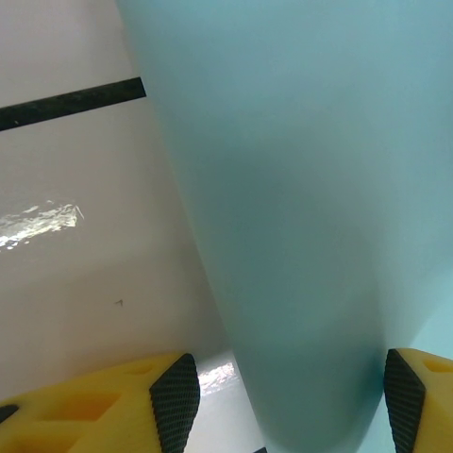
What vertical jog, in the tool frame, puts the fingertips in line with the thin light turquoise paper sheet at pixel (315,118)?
up by 5.7 centimetres

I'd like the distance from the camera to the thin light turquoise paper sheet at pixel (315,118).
8.7 centimetres

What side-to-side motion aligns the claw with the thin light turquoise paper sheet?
right by 0.6 centimetres

